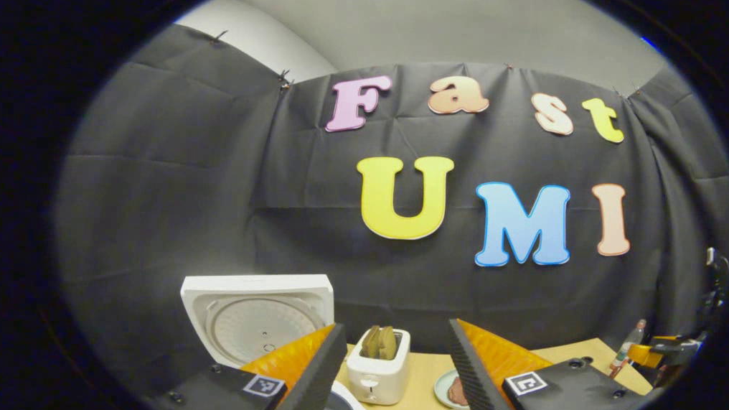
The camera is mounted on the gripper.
how far away is the point at <353, 271> from the camera in this shot
Answer in cm.
About 85.4 cm from the camera.
Please tell me the depth of the point at <267, 268> as seen from the camera. Answer in cm.
98.8 cm, roughly.
The point at <536, 339> or the point at <217, 212>, which one's closer?
The point at <536, 339> is closest.
Say how far the point at <267, 268> is from the point at <353, 271>. Answer in cm.
The distance is about 44.8 cm.
Quick one: the point at <489, 245> nearer the lens than the point at <367, 200>?
yes
From where this photo was taken, how far away is the point at <304, 113> in cm?
111.4 cm.
